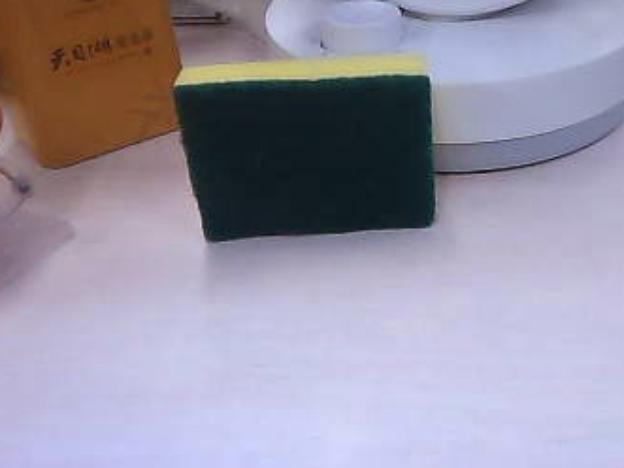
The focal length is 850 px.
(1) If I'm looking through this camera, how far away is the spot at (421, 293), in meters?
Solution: Depth: 0.338 m.
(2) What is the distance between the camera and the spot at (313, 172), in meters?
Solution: The depth is 0.365 m.
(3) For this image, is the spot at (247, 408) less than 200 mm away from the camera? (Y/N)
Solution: N
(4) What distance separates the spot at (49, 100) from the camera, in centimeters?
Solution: The spot at (49, 100) sits about 44.2 cm away.
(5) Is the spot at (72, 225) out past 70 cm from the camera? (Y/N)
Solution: N
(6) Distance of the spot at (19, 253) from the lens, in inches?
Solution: Maybe 15.5 in.
